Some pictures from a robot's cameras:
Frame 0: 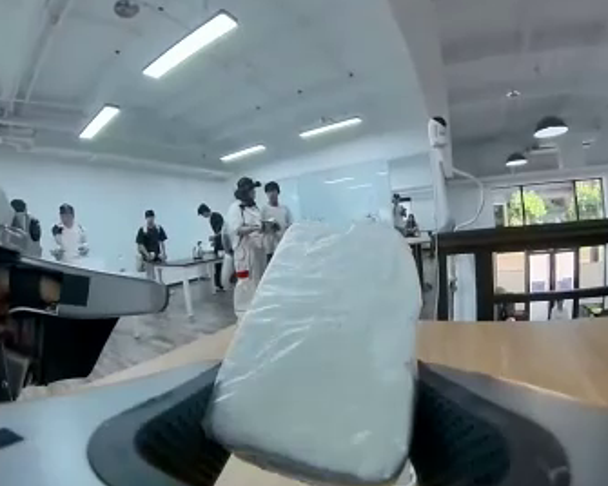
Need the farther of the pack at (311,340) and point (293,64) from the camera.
Point (293,64).

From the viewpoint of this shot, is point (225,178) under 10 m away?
Yes.

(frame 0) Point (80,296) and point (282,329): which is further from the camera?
Point (80,296).

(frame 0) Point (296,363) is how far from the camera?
0.09 m.

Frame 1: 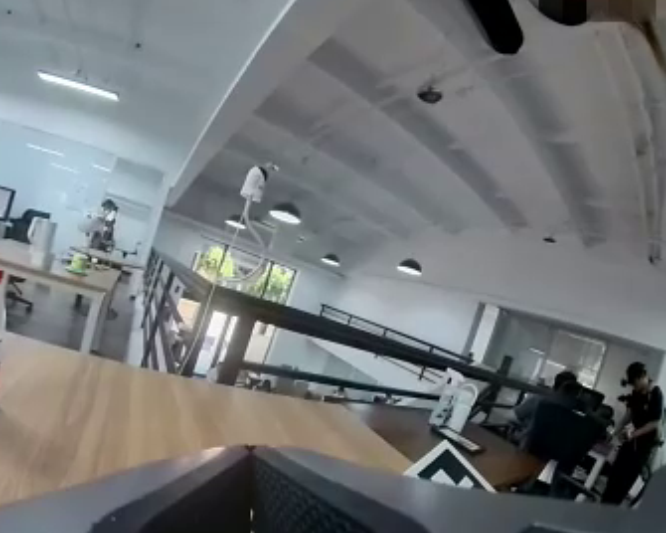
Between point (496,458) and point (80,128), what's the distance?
5.94 m.

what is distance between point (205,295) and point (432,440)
0.93 m.

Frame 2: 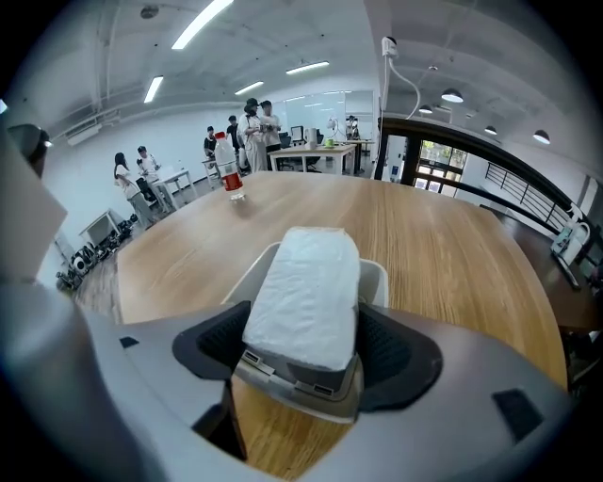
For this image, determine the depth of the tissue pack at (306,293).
0.07 m.

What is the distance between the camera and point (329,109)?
3.51 m.

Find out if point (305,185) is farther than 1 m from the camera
No.

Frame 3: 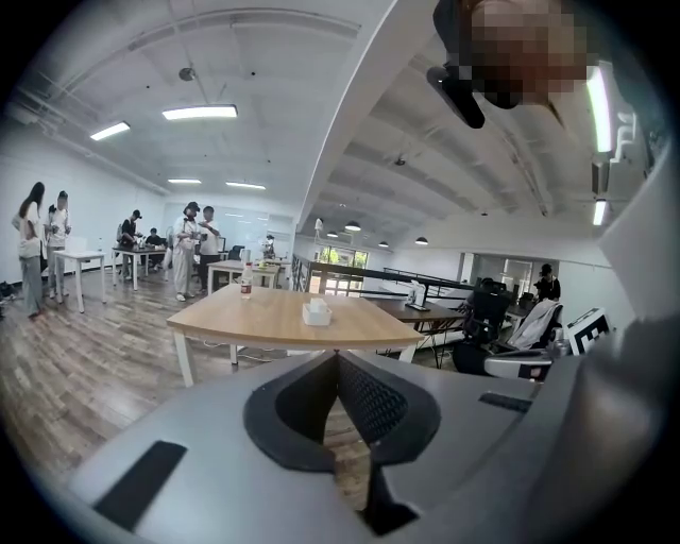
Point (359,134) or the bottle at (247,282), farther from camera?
Point (359,134).

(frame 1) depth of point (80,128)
3.48 m.

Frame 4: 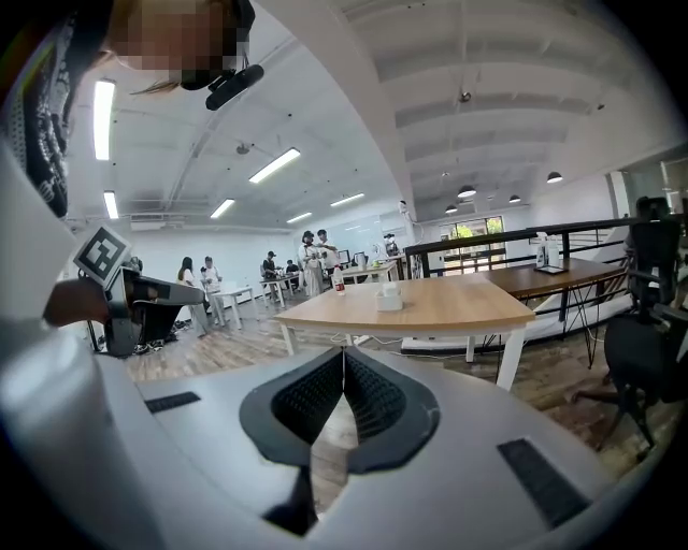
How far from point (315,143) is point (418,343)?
4.11 m.

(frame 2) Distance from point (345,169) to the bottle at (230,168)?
3.57 m.

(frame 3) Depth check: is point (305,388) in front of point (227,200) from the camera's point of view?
Yes.

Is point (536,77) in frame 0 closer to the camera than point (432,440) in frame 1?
No.

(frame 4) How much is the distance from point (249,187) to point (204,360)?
4.42 m.

